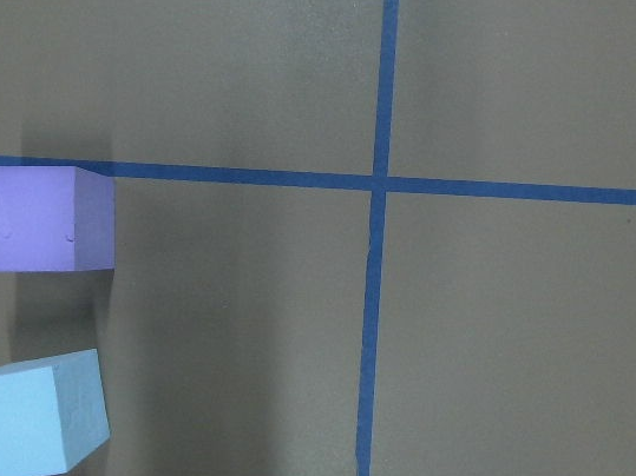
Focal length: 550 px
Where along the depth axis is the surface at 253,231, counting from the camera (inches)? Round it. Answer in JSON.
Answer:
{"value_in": 14}
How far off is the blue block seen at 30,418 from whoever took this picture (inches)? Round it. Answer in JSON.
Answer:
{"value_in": 12}
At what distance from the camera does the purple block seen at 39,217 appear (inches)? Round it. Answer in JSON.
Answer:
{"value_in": 12}
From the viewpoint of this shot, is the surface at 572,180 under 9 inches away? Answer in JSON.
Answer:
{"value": false}
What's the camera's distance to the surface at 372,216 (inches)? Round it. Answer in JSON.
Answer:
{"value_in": 14}
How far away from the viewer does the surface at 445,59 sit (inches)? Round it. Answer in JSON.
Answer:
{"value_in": 14}
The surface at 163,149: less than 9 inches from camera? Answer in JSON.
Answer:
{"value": false}
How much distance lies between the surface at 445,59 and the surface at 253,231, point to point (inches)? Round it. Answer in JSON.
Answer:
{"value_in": 7}
